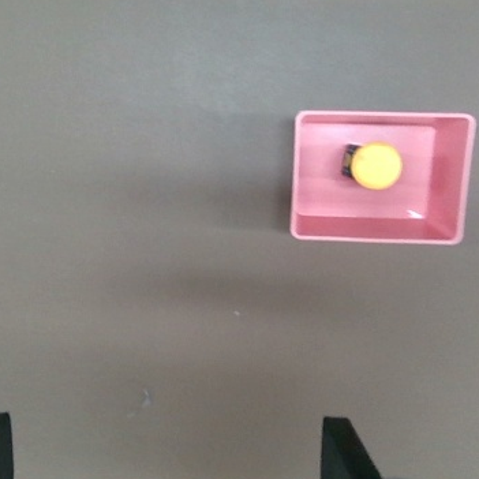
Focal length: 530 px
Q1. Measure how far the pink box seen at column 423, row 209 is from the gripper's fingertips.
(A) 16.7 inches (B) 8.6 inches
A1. (A)

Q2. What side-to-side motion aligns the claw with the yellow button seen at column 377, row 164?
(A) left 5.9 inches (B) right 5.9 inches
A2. (B)

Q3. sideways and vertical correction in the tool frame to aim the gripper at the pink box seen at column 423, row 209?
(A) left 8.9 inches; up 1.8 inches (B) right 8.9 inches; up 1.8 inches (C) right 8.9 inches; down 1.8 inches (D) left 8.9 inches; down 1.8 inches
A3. (B)

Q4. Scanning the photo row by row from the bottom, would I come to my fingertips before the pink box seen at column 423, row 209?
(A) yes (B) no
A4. (A)

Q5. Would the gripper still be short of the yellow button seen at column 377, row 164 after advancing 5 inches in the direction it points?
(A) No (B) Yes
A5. (B)

